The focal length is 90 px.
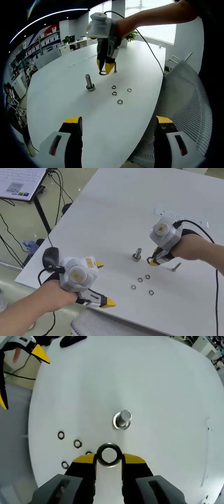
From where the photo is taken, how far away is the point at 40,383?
20.4 cm

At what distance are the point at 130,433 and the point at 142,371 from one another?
0.541 ft

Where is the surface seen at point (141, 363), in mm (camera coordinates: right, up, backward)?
(88, 160, -226)

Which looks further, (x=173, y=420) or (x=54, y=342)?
(x=54, y=342)

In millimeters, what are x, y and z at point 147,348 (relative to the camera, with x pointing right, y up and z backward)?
(131, 249, -243)

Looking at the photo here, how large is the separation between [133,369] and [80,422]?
192 mm

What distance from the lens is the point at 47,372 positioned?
21.1 centimetres

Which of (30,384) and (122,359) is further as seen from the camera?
(30,384)

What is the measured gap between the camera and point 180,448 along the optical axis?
190 mm

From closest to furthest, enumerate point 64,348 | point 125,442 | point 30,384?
point 125,442 → point 64,348 → point 30,384

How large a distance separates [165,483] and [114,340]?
375 mm

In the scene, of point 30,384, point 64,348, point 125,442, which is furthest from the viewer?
point 30,384

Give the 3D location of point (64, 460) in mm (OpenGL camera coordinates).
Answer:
(-102, -91, -175)

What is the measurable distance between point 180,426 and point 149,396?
11.8cm

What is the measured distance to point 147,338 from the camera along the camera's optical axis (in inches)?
10.12

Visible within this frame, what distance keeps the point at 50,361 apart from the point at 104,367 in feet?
0.64

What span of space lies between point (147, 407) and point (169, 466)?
0.518 feet

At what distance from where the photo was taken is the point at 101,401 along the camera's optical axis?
20.1 centimetres

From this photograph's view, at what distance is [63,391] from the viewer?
20.2cm

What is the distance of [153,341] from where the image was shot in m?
0.26

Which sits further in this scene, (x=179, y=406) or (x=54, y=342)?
(x=54, y=342)

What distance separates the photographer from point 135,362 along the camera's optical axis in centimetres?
22.6

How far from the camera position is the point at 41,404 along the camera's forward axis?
19.4 centimetres
